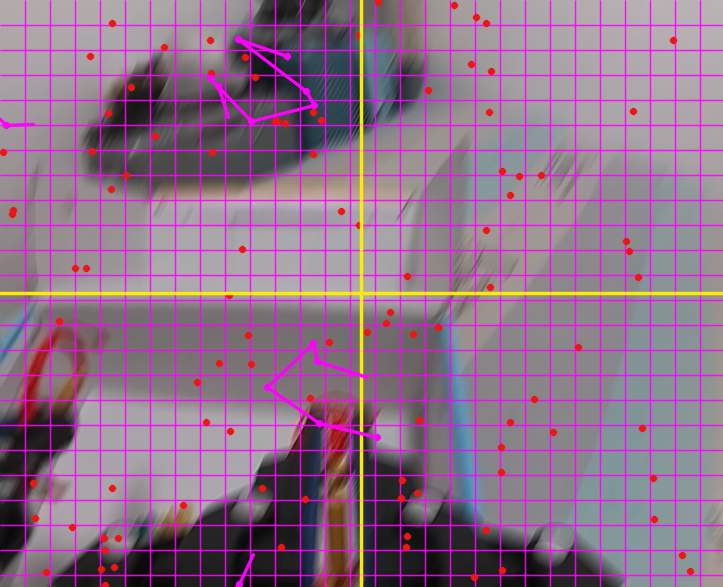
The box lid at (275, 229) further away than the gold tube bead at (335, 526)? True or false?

true

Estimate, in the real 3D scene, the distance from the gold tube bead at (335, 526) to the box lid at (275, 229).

approximately 437mm

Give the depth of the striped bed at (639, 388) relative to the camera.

approximately 377mm

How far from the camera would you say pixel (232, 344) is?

approximately 304mm

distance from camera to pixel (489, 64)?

approximately 1065mm

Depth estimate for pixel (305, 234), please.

approximately 503mm

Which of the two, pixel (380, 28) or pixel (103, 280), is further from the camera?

pixel (380, 28)

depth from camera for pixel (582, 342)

approximately 437mm

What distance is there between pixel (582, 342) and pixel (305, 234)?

approximately 348mm

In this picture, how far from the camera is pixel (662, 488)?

approximately 276mm

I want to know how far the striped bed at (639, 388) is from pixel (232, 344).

approximately 406mm

